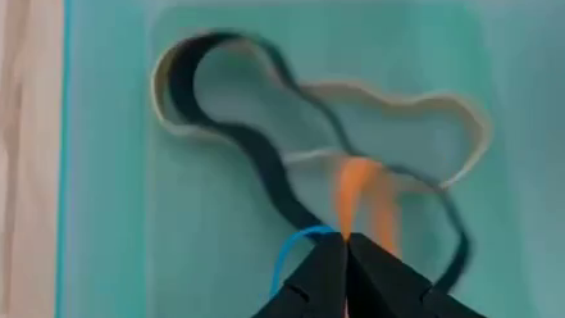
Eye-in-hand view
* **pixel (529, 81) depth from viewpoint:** 8 inches
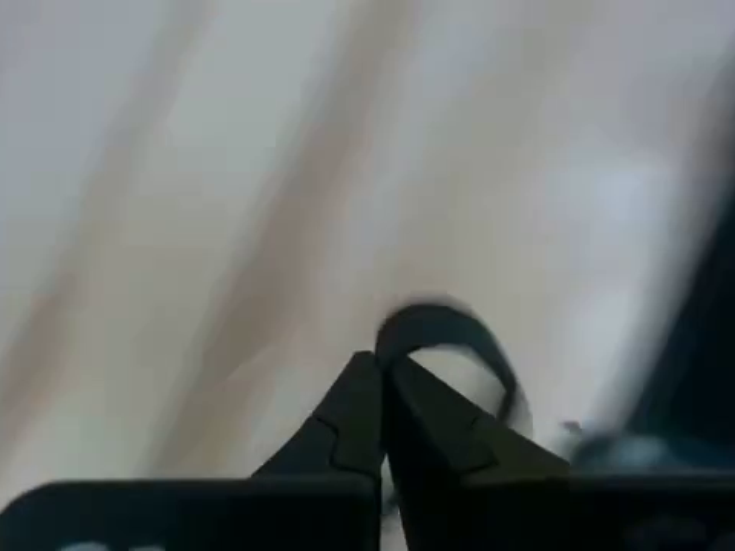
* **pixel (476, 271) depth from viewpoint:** 8 inches
